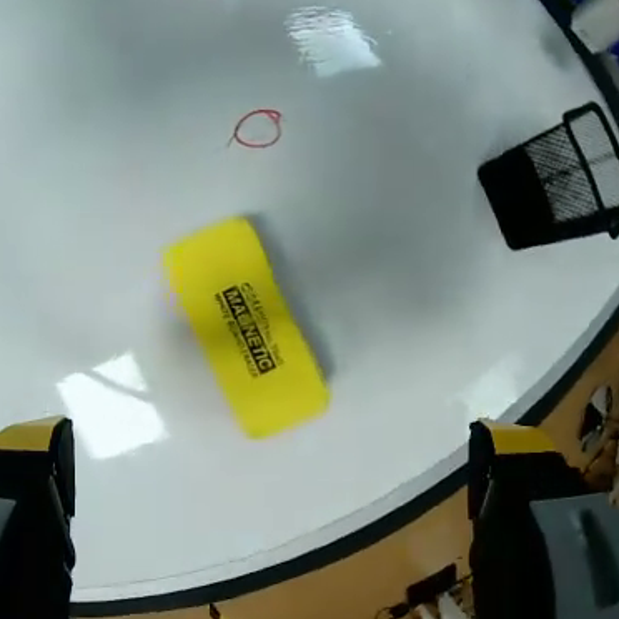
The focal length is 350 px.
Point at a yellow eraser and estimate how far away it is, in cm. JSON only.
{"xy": [220, 275], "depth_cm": 17.1}
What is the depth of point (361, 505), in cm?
19.4
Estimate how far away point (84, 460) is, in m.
0.17
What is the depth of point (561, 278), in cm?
23.3
